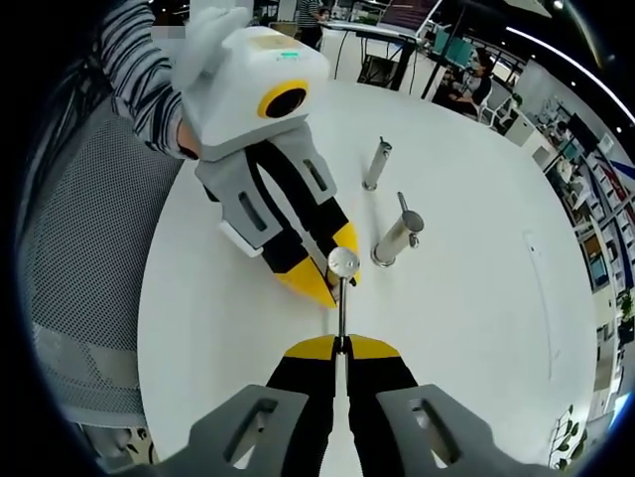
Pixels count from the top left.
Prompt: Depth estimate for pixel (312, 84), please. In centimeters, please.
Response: 8.1cm

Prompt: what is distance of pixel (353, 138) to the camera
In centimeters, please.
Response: 29.1cm

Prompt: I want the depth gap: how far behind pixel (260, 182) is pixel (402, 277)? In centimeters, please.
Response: 7.2cm

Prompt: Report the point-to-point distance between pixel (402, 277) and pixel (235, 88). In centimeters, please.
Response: 19.9cm

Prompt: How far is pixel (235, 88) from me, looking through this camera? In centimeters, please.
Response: 6.2cm

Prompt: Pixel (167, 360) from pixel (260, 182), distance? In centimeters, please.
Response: 17.6cm

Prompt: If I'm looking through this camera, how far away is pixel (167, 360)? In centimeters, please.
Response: 12.3cm

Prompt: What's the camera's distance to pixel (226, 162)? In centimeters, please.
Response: 10.6cm

